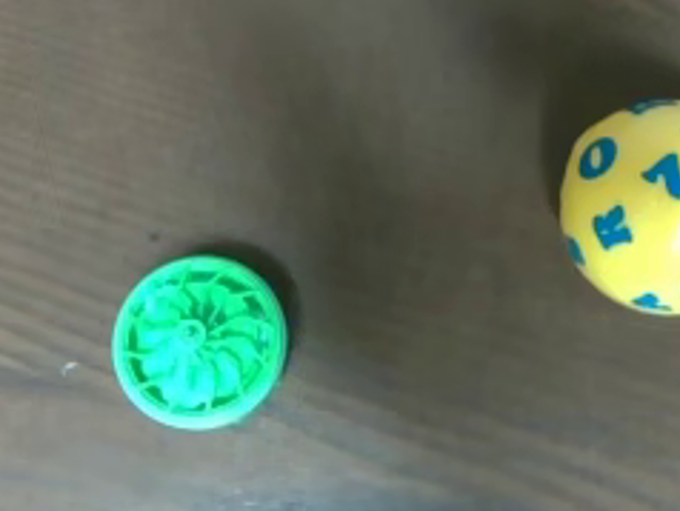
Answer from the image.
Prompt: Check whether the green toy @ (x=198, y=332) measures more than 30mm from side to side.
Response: yes

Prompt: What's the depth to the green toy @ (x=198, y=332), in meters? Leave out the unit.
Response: 0.276

